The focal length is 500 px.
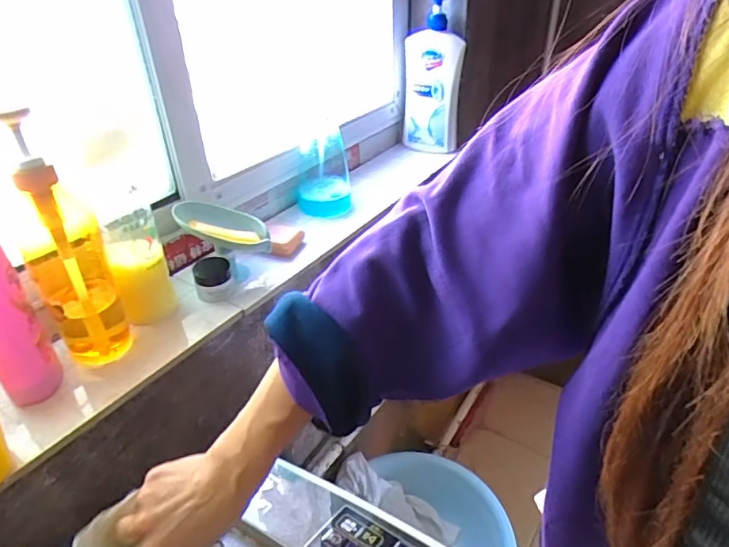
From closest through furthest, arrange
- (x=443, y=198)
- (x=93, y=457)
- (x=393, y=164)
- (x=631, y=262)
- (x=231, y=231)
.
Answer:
(x=631, y=262)
(x=443, y=198)
(x=93, y=457)
(x=231, y=231)
(x=393, y=164)

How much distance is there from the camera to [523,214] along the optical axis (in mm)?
259

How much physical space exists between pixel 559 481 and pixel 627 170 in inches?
8.14

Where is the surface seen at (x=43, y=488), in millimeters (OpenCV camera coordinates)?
(-279, 187, 432)

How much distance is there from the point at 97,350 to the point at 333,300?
0.286m

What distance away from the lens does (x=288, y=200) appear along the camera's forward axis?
759 mm

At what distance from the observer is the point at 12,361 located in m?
0.416

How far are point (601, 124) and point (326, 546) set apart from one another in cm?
36.2

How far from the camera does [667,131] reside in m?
0.197

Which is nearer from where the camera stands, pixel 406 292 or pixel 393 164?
pixel 406 292

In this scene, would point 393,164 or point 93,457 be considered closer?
point 93,457

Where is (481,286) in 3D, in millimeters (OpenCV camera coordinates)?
(67, 8, 291)

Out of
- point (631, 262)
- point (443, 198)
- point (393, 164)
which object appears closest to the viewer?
point (631, 262)

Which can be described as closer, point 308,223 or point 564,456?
point 564,456

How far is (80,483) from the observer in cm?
46.4

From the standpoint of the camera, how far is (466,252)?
0.954 ft

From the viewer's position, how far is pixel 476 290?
0.965 feet

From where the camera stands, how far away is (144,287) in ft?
1.690

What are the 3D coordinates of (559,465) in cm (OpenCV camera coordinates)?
(12.3, 12.1, 31.9)

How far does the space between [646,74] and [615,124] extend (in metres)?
0.020

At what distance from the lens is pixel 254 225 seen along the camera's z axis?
624mm

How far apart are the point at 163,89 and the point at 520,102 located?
41.0 cm

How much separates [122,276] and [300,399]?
256 millimetres
